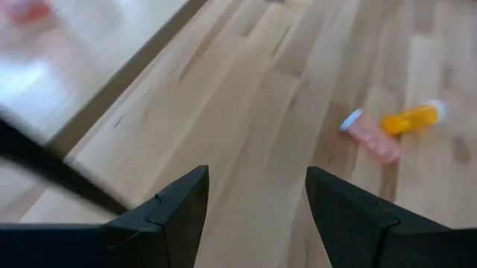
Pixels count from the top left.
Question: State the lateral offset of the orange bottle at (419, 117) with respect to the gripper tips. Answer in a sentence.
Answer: Compared with the fingertips, the orange bottle at (419, 117) sits off to the side by 19.5 centimeters to the right.

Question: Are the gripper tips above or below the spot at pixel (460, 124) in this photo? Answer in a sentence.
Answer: In the photo, the gripper tips are below the spot at pixel (460, 124).

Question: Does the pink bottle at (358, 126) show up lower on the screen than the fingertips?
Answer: No.

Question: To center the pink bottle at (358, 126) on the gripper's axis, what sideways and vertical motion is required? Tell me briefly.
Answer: Move 11.8 centimeters to the right and 2.4 centimeters down.

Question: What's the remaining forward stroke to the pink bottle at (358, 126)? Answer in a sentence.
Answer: The remaining forward travel before the fingers are even with the pink bottle at (358, 126) is 15.3 centimeters.

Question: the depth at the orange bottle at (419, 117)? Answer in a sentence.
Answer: From the lens, the orange bottle at (419, 117) is about 27.4 centimeters away.

